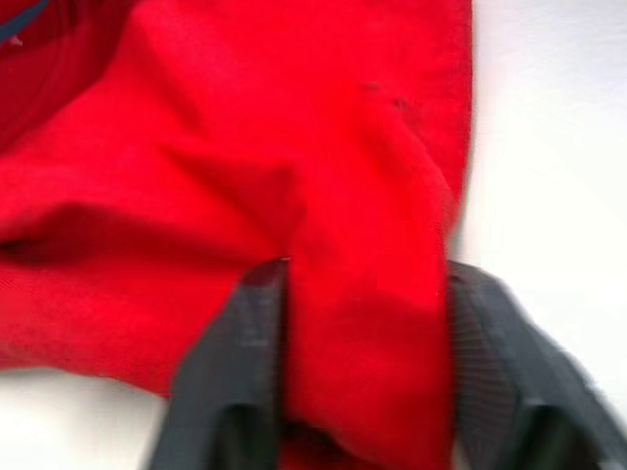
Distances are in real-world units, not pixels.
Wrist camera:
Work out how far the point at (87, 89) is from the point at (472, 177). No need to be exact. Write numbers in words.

Thirteen centimetres

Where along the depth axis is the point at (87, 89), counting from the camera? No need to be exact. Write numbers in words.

Fifteen centimetres

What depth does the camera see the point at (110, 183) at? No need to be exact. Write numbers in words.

Eleven centimetres

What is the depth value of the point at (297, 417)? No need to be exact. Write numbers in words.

Seven centimetres

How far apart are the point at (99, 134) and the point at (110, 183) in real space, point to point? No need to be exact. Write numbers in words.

Three centimetres

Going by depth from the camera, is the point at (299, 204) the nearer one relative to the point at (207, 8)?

Yes

